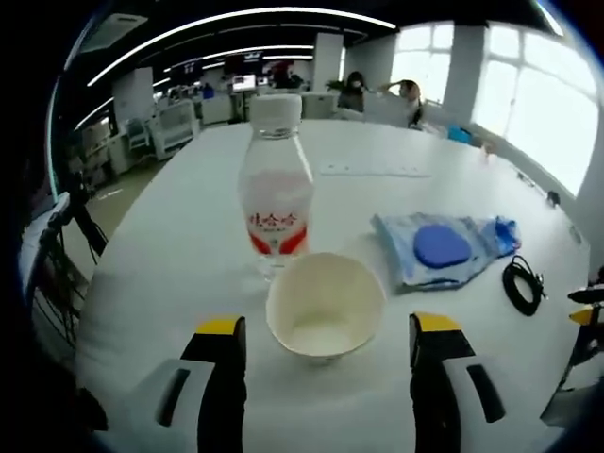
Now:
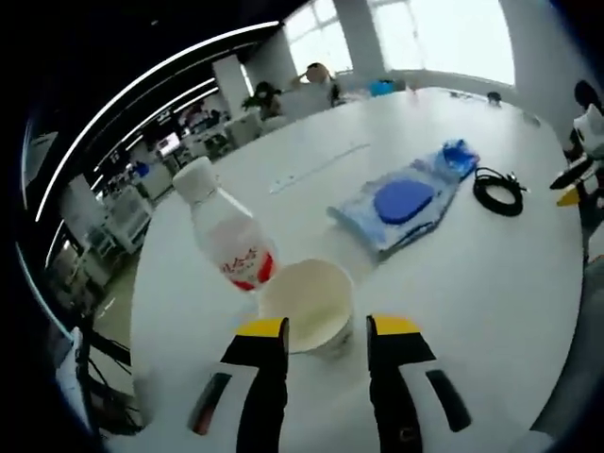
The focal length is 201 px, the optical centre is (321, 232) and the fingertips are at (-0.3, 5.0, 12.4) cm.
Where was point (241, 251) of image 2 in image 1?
[279, 211]
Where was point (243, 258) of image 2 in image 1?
[279, 218]
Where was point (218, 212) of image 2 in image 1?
[270, 160]
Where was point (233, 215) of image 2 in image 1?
[291, 170]
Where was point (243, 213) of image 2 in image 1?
[304, 172]
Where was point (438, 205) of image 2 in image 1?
[470, 269]
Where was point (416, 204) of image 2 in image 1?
[452, 257]
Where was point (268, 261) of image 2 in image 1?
[299, 236]
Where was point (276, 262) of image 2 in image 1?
[307, 242]
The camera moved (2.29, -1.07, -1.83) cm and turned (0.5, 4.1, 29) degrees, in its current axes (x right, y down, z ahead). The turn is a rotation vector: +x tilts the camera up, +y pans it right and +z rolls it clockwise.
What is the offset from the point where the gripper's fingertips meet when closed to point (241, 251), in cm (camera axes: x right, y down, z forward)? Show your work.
Match in image 1: (279, 211)
Lens distortion: too large to triangulate
Estimated depth ≈ 14.3 cm
Right of the camera ≈ -6.1 cm
Down from the camera ≈ 1.4 cm
From the fingertips = (right, down, depth) - fingertips = (-6.1, 1.4, 14.3) - (-0.3, 5.0, 12.4) = (-5.8, -3.6, 1.9) cm
Between the fingers? no
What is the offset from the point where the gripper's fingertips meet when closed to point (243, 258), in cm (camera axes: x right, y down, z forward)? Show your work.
Match in image 1: (279, 218)
Lens distortion: too large to triangulate
Estimated depth ≈ 14.5 cm
Right of the camera ≈ -6.0 cm
Down from the camera ≈ 1.9 cm
From the fingertips = (right, down, depth) - fingertips = (-6.0, 1.9, 14.5) - (-0.3, 5.0, 12.4) = (-5.7, -3.1, 2.1) cm
Between the fingers? no
